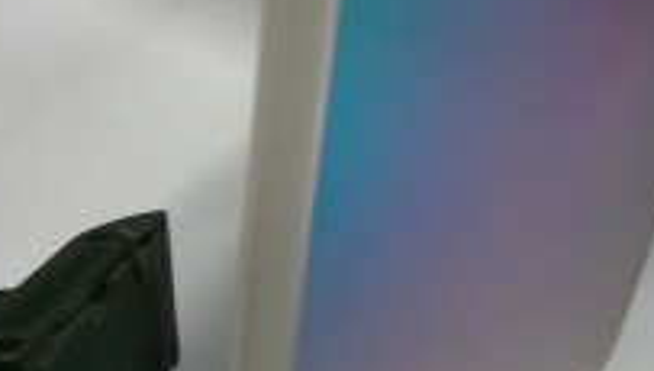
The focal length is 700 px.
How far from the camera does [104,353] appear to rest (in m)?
0.077

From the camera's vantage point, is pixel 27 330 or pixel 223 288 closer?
pixel 27 330

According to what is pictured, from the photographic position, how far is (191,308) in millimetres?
240

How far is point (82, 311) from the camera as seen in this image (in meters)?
0.075

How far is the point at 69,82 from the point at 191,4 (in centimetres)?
8.6

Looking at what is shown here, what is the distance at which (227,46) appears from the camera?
0.355 meters

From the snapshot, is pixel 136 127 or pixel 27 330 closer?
pixel 27 330

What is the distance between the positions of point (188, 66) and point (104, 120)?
5.3cm

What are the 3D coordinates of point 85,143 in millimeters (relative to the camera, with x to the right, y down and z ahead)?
(-98, -17, 297)

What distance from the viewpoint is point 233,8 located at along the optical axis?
38.0 cm

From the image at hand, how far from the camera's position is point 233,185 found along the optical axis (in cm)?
28.5

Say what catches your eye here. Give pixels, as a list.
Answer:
- case (468, 185)

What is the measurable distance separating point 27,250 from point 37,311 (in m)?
0.196

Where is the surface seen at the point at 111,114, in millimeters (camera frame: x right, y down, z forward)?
(-92, -30, 311)

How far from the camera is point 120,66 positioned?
33.7 centimetres

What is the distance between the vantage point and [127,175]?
0.934ft

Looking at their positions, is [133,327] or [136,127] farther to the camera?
[136,127]

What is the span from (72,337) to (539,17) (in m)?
0.080
